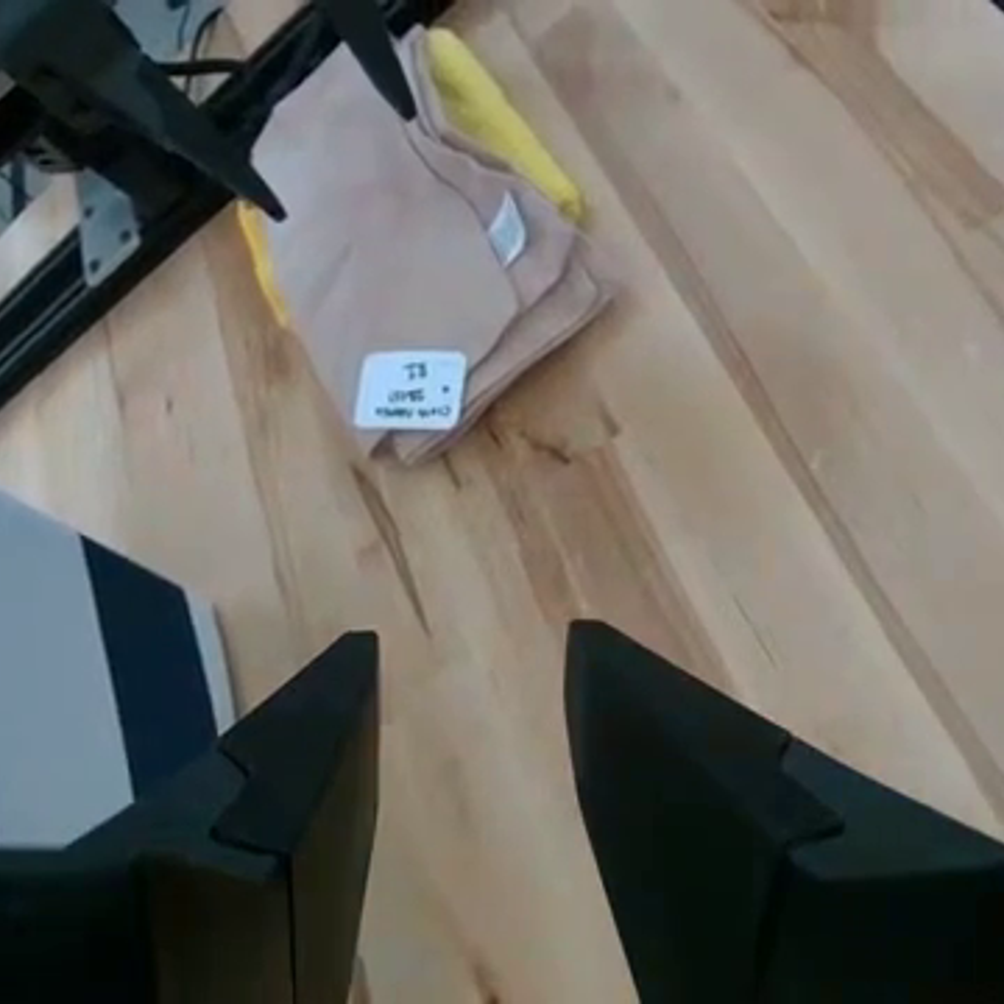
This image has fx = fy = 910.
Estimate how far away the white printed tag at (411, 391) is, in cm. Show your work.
True size ~ 3.6 cm
Edge pixels: (411, 352), (411, 430)
Size in pixels = 430 - 352 = 78 px
Depth = focal length * true size / size in pixels = 910 * 3.6 / 78 = 42.0 cm
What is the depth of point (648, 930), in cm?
8.2
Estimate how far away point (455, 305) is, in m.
0.391
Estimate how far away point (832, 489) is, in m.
0.300
